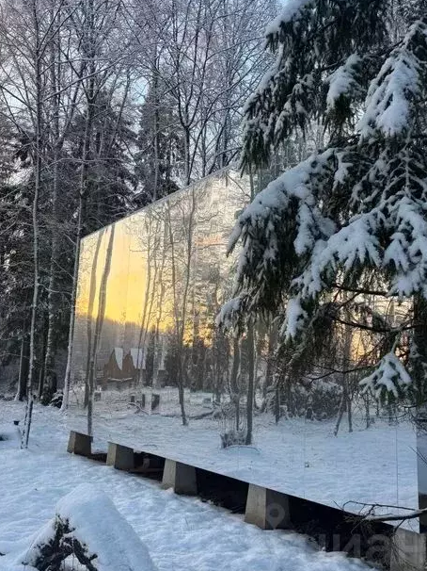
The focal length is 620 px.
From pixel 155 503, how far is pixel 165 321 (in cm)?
198

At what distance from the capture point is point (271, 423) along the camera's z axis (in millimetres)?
5164

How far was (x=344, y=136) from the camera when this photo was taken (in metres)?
3.36

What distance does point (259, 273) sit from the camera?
3047 mm

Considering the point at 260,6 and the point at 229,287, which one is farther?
the point at 260,6

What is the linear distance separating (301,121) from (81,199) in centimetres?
1266

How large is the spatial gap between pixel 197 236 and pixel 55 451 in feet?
19.0

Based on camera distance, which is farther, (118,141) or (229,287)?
(118,141)

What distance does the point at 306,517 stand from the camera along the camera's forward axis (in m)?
5.98

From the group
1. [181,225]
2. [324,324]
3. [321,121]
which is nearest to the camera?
[324,324]

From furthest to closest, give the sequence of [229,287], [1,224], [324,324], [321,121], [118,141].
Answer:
[118,141] > [1,224] > [229,287] > [321,121] > [324,324]

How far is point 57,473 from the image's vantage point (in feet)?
28.1

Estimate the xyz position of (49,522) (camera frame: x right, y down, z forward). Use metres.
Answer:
(-1.08, 1.56, 4.10)

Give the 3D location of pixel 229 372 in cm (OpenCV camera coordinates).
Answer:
(15, 80, 570)

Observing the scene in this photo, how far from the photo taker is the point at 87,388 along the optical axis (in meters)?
9.68

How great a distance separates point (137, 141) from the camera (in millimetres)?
20679

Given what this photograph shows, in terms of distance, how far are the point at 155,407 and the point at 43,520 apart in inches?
67.3

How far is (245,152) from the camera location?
3422 mm

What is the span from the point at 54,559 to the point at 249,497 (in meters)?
2.49

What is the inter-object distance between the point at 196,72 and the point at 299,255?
15.1 m

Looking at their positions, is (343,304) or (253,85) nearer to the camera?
(343,304)

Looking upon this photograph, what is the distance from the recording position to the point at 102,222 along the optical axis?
20.2 m

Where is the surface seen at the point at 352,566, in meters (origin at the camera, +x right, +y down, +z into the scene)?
(1.10, 2.22, 4.85)
